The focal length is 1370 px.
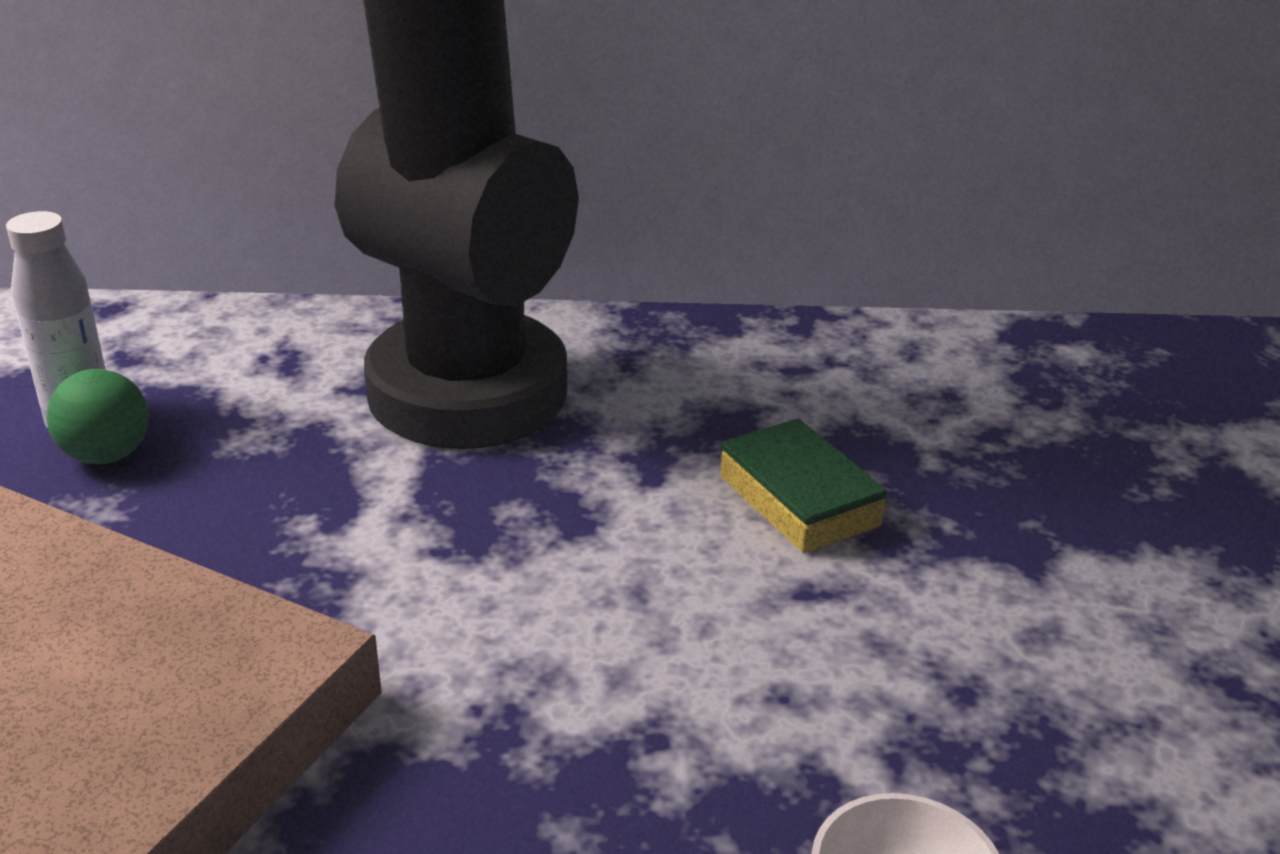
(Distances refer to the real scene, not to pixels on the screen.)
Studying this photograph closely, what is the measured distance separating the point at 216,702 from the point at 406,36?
35.6cm

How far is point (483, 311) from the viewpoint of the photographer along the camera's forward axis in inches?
32.53

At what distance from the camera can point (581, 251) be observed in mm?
995

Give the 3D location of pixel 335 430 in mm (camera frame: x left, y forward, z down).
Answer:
(192, 862, 2)

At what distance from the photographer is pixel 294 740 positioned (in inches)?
23.93

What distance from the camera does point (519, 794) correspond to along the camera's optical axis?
2.020 ft

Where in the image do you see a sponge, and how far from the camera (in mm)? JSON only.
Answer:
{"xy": [802, 484], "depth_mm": 778}

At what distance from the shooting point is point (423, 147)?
76.3 centimetres

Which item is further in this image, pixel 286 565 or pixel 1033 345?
pixel 1033 345

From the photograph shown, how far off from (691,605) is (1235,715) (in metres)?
0.274

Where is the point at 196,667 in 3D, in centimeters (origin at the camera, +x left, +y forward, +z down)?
(20.2, 62.4, 11.0)

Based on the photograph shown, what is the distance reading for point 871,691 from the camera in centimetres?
67.6

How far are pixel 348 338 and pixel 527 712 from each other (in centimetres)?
39.2

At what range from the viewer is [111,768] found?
572 millimetres

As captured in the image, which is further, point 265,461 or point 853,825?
point 265,461

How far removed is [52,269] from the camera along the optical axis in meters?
0.799

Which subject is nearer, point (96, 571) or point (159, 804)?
point (159, 804)

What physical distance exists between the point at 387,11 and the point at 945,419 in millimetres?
429
